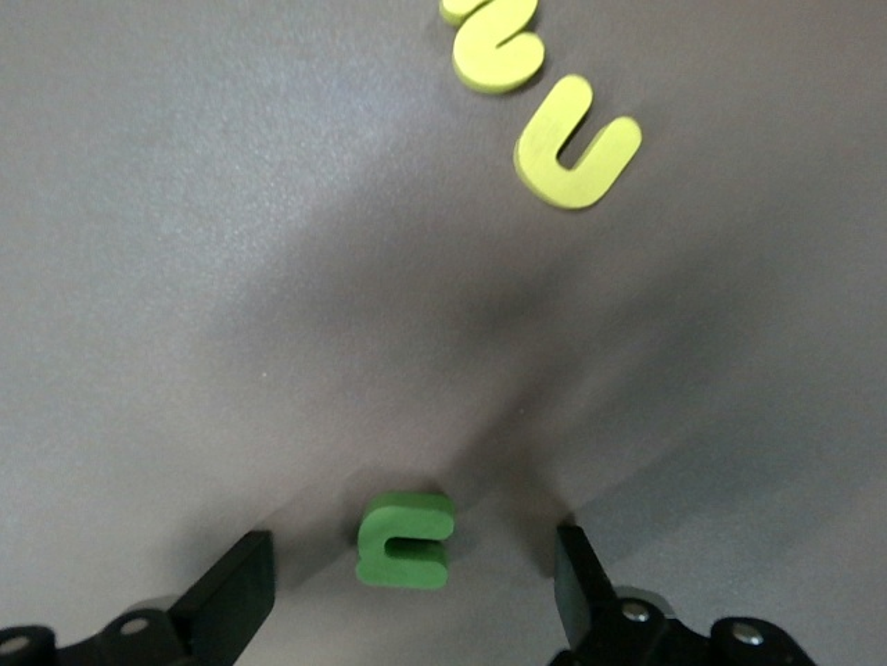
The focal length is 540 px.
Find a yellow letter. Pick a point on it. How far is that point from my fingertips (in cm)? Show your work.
Where the fingertips would meet: pixel (414, 542), depth ~ 16.4 cm
Yellow letter: pixel (568, 188), depth ~ 12.0 cm
Ahead = object depth - fingertip depth = 12.0 - 16.4 = -4.4 cm
Right of the fingertips ~ 3.8 cm
Down from the fingertips ~ -9.6 cm
Straight-line distance = sqrt(ahead**2 + right**2 + down**2) = sqrt((-4.4)**2 + 3.8**2 + (-9.6)**2) = 11.2 cm
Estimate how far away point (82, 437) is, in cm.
13.4
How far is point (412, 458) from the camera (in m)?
0.139
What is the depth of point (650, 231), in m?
0.129
